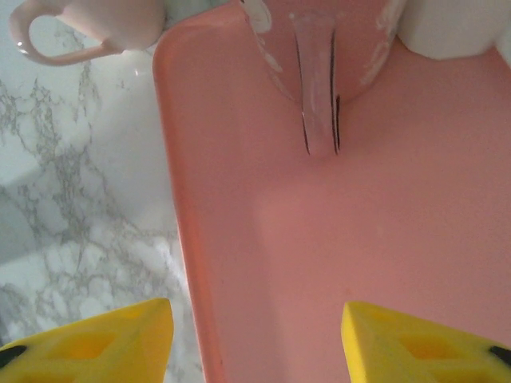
Viewing the camera frame through a mirror by mistake, on which side of the gripper would the mug near column 124, row 24 seem to be, left or right?
1) right
2) left

1) right

If an object at the centre and the pink tray near column 396, row 223 were listed from right to left, would the pink tray near column 396, row 223 be listed before or after the centre object?
1) before
2) after

1) before

Which way should the pink tray near column 396, row 223 slide to get farther from the centre of the photo, right or left?
1) left
2) right

2) right

